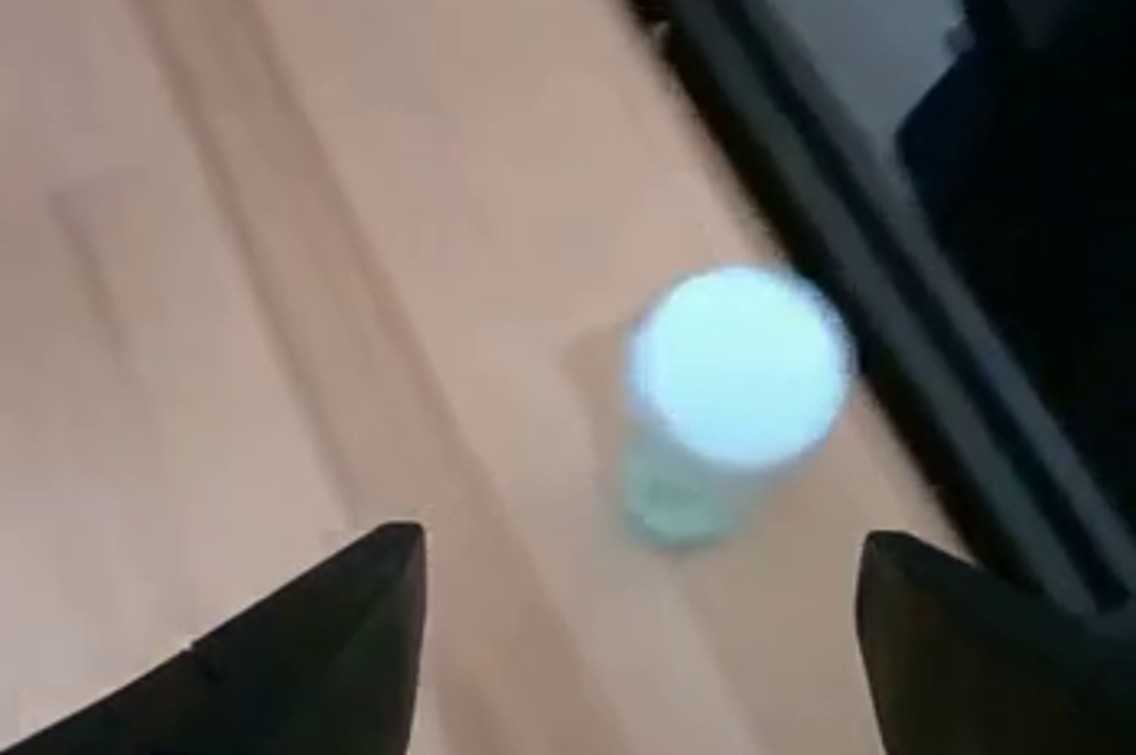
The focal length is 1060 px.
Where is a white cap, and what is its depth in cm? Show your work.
Pixel: (740, 353)
Opposite edges: (644, 316), (836, 412)
Apparent size = √((836 − 644)² + (412 − 316)²) = 215 px
True size ≈ 2.7 cm
Depth = focal length × true size ÷ apparent size = 1060 × 2.7 ÷ 215 = 13.3 cm
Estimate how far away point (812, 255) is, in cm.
21.2
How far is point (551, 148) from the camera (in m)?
0.22
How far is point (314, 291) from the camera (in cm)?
20.6
